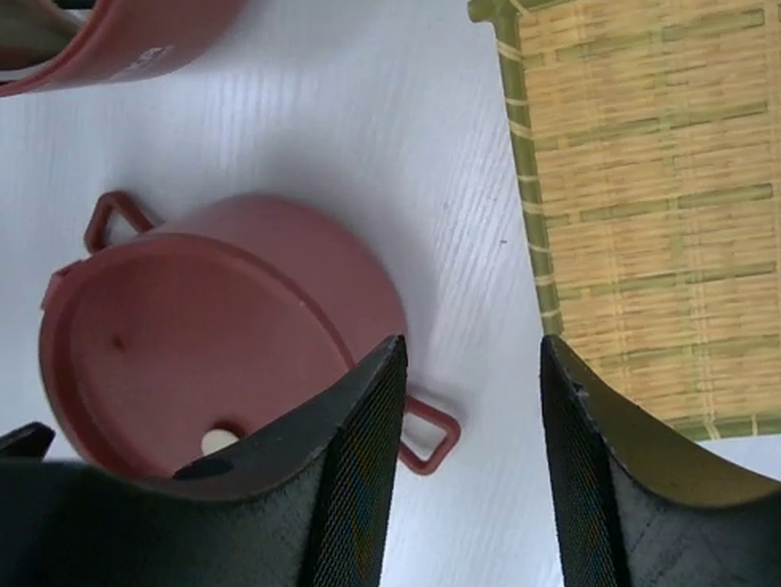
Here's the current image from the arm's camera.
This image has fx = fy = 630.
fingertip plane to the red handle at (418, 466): 4.6 cm
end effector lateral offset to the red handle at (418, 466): left by 3.1 cm
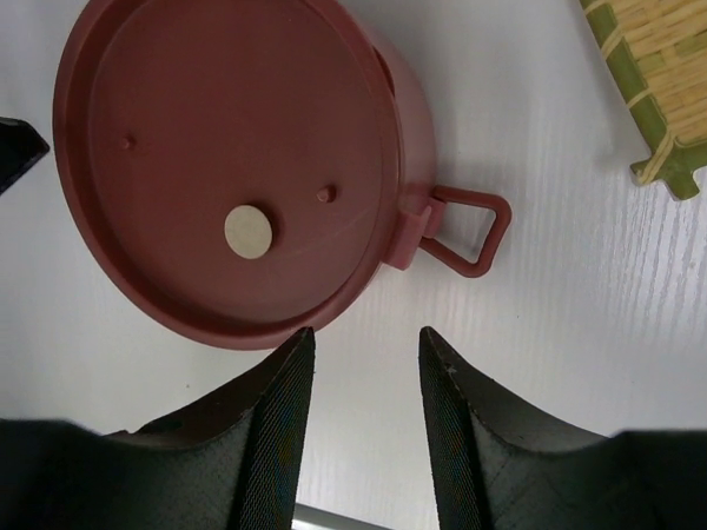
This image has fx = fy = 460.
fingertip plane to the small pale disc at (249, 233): 4.5 cm
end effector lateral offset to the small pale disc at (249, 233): left by 4.5 cm
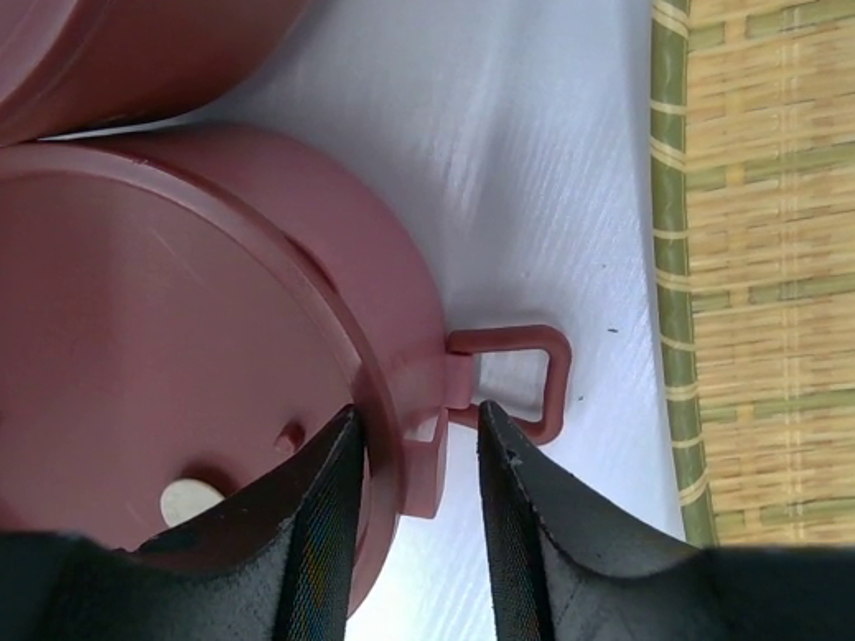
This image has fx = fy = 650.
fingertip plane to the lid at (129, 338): 2.2 cm
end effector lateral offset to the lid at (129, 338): left by 7.4 cm
